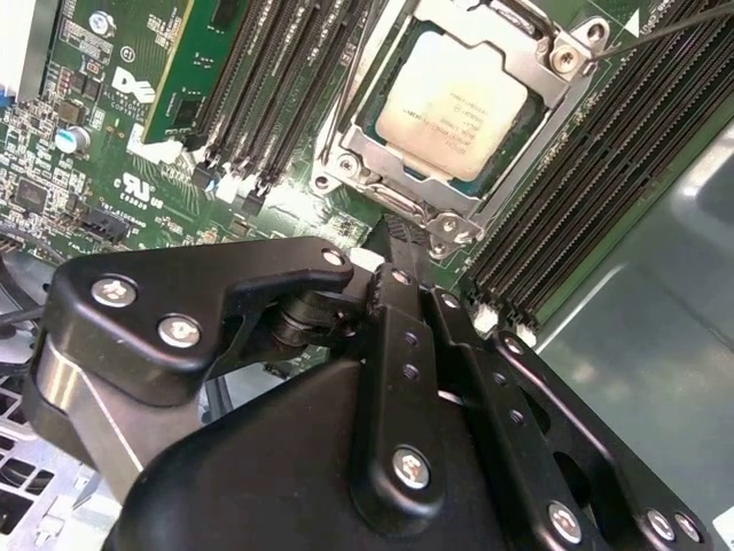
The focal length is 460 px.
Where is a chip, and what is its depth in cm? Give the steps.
Location: (452, 108)
Endpoints: (397, 78), (504, 136)
Apparent span = √((504 - 397)² + (136 - 78)²) = 122 px
Physical span ≈ 4.3 cm
Depth = focal length × physical span / apparent span = 460 × 4.3 / 122 = 16.2 cm
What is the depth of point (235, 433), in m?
0.062
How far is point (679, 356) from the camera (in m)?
0.143
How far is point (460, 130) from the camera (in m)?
0.162
